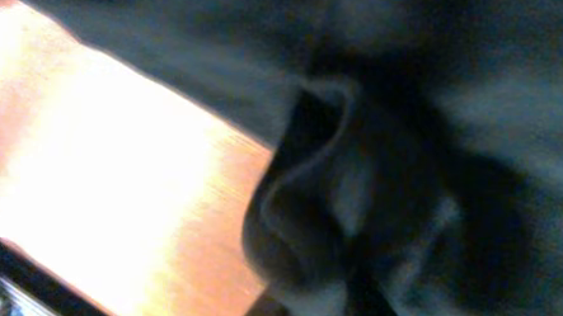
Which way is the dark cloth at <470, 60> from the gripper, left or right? For the dark cloth at <470, 60>, it's right.
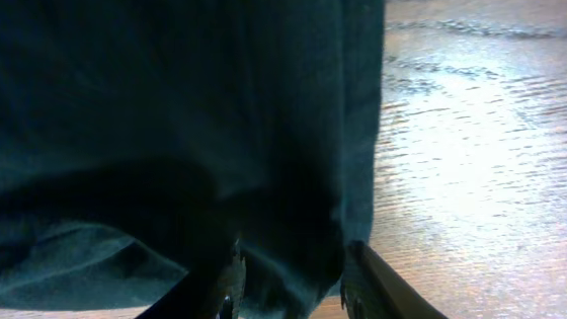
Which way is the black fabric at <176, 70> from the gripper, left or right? For the black fabric at <176, 70>, it's left.
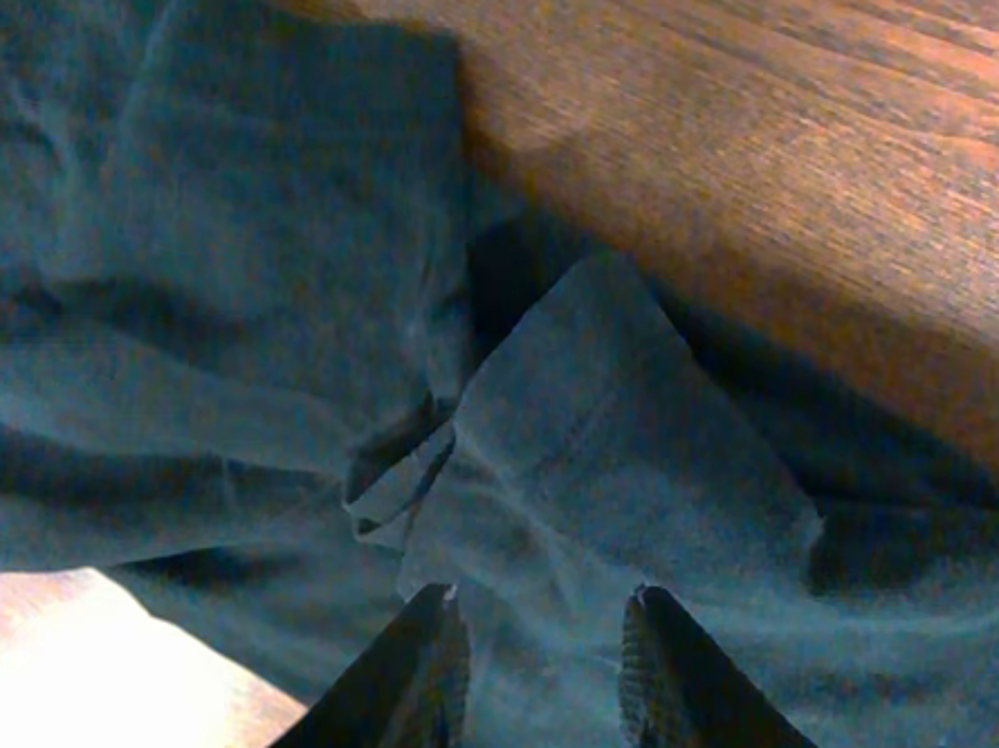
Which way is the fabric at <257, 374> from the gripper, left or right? For the fabric at <257, 374>, it's left.
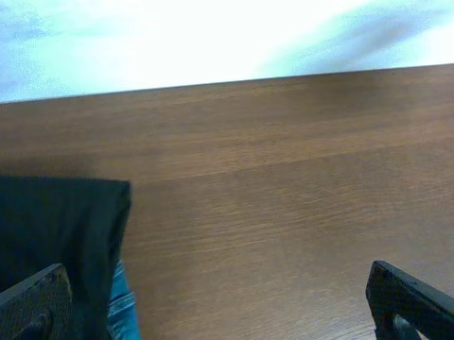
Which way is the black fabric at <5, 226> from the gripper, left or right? For the black fabric at <5, 226>, it's left.
